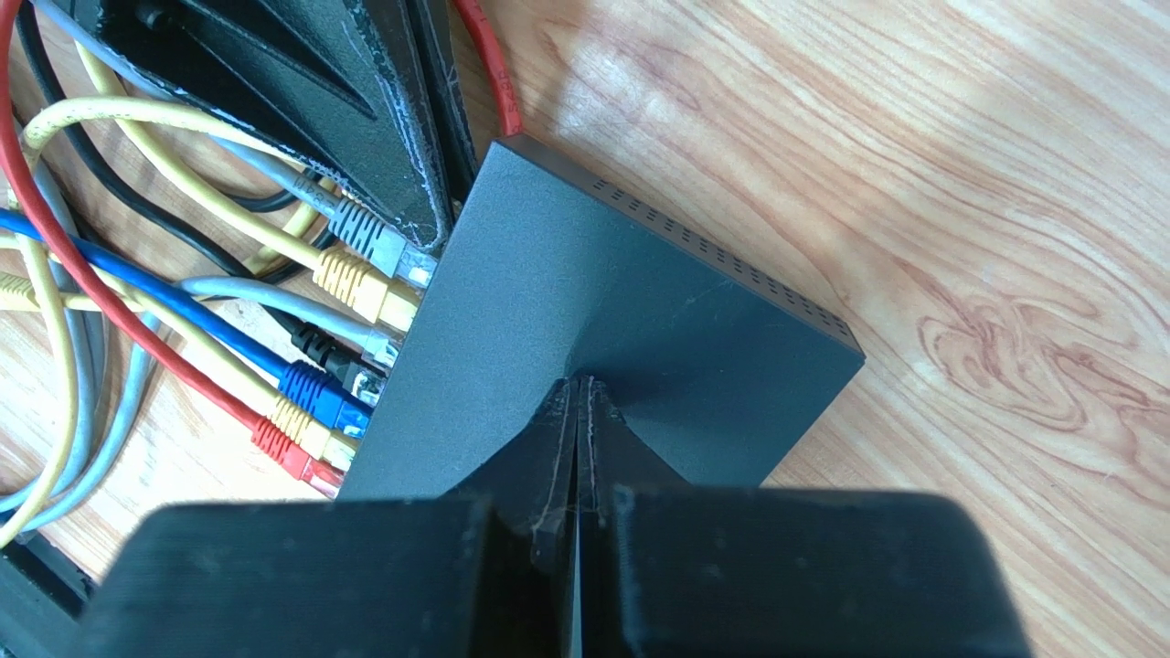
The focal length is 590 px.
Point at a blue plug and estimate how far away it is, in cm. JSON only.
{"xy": [330, 397], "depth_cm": 18.2}
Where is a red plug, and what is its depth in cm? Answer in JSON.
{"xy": [295, 452], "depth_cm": 19.1}
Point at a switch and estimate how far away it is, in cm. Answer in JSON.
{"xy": [604, 315], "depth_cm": 14.2}
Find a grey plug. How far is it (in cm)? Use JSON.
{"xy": [368, 230], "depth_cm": 15.7}
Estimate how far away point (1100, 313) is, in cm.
13.9
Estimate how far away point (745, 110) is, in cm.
14.9
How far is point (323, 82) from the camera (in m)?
0.125
